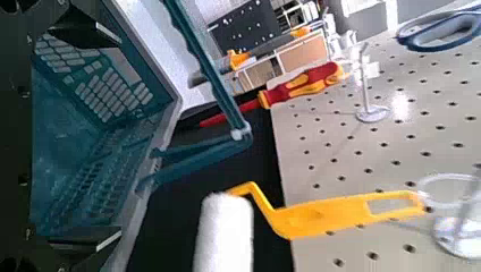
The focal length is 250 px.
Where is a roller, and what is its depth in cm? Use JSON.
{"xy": [222, 255], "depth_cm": 16.8}
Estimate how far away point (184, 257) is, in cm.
31.1
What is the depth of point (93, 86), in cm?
35.7
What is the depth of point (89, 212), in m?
0.252
